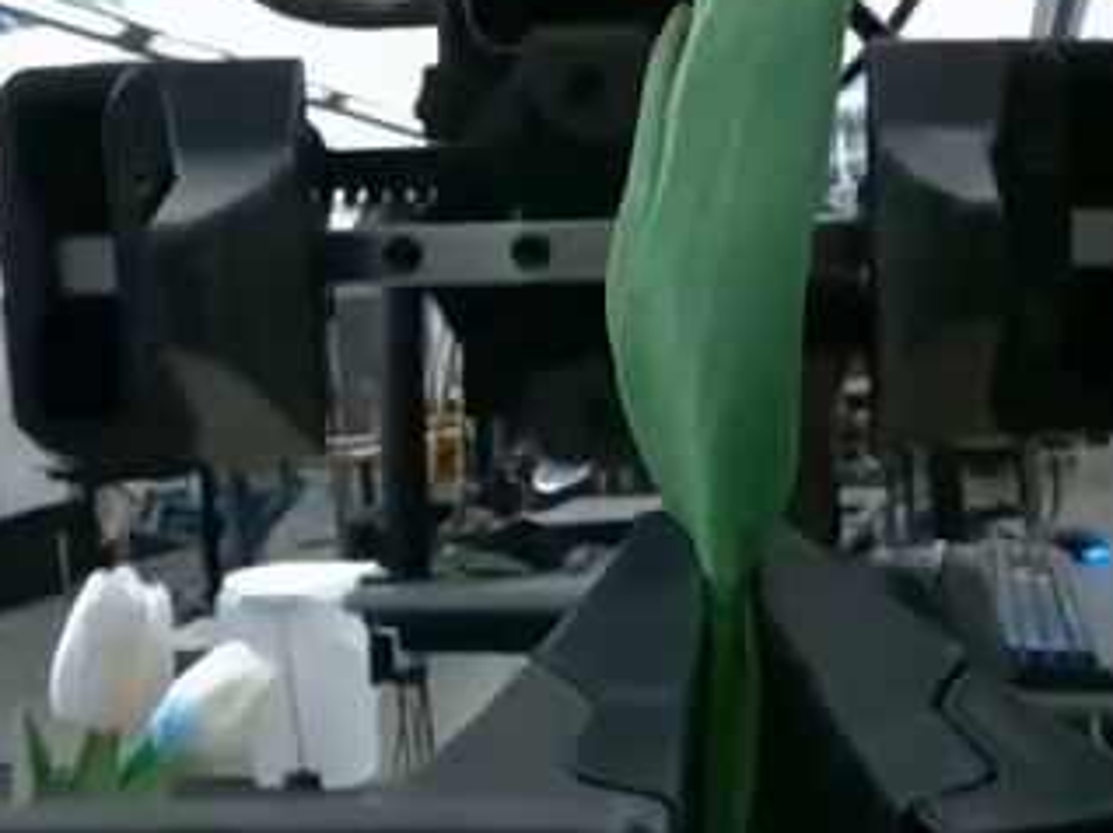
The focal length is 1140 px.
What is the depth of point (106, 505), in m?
5.06
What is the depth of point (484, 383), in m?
0.19
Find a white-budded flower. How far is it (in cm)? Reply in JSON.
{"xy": [110, 656], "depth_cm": 34.0}
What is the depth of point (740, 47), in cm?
9.9
